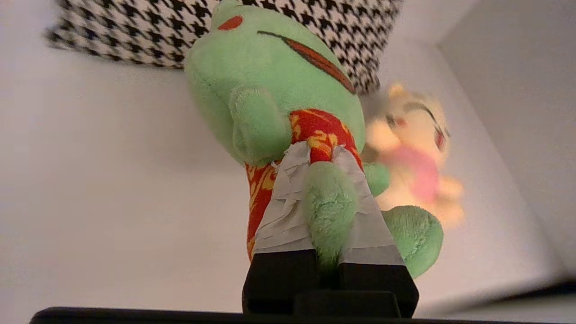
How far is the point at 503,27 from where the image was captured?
1.689 ft

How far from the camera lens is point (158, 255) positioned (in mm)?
260

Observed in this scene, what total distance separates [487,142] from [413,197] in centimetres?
31.0

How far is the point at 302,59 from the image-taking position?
171mm

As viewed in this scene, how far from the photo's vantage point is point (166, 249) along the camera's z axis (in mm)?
264

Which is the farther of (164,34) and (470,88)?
(470,88)

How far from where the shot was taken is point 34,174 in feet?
0.852

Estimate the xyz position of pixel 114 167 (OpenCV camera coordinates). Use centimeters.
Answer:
(-17.3, 0.1, 28.7)

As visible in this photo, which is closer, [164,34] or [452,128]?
[164,34]

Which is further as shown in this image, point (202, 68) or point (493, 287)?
point (493, 287)

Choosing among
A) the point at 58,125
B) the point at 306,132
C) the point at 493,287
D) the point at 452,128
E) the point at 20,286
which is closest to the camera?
the point at 306,132

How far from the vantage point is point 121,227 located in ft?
0.858

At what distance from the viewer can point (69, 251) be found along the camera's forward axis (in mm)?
239

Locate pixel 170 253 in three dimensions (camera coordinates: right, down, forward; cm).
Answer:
(-10.8, 7.9, 26.4)

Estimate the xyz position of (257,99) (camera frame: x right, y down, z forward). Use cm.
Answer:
(-1.5, -3.2, 14.0)

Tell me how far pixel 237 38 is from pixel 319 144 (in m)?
0.084

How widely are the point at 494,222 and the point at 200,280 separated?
41.7 cm

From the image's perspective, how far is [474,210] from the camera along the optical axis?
426mm

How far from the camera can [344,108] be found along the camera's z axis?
17.7 centimetres

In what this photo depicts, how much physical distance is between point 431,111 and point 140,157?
0.349 metres

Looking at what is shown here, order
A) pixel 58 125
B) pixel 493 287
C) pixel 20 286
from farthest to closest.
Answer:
pixel 493 287 → pixel 58 125 → pixel 20 286

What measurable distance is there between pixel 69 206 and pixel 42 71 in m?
0.169

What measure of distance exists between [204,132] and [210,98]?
7.46 inches
